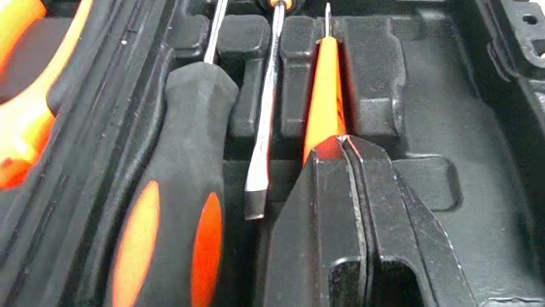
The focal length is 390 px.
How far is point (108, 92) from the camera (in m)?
0.121
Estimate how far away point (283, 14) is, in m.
0.153
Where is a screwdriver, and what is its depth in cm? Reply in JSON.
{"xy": [163, 277], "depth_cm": 8.7}
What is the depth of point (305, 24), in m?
0.141
